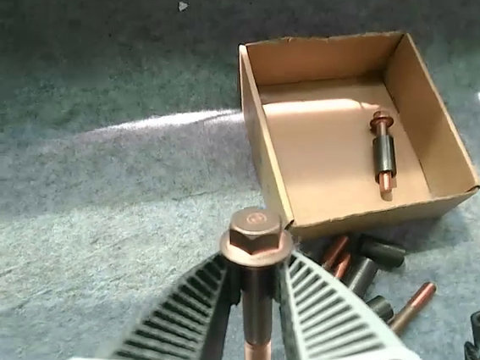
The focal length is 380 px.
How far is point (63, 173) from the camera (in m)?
0.29
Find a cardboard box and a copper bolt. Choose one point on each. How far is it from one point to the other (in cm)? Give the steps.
Cardboard box: at (313, 91), depth ≈ 35.9 cm
Copper bolt: at (422, 296), depth ≈ 28.6 cm
Difference across the image ≈ 18.8 cm
Depth difference = 35.9 − 28.6 = 7.3 cm
Straight-line distance = √(difference across the image² + depth difference²) = √(18.8² + 7.3²) = 20.2 cm
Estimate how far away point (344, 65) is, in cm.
35.4
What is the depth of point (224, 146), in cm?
32.4
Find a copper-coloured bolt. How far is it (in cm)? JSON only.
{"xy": [256, 244], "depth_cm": 11.6}
